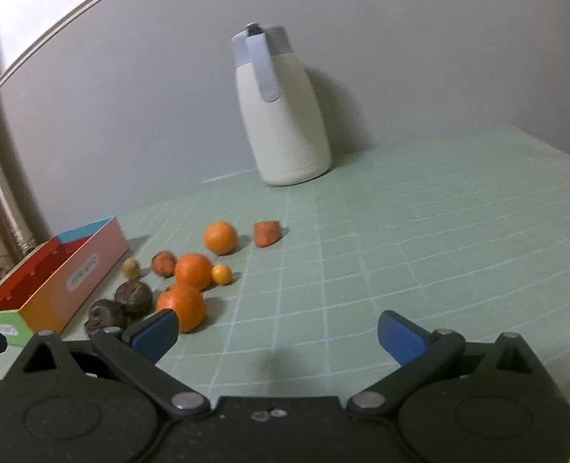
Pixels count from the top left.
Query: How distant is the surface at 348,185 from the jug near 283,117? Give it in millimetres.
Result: Just about 142mm.
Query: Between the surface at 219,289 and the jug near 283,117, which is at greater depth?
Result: The jug near 283,117 is farther.
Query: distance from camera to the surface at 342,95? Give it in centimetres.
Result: That's 54.2cm.
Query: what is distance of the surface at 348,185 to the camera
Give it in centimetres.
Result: Estimated at 43.0cm.
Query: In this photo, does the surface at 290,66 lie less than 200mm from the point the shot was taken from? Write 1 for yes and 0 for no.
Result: 0
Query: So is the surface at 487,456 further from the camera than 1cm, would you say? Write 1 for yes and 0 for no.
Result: 1
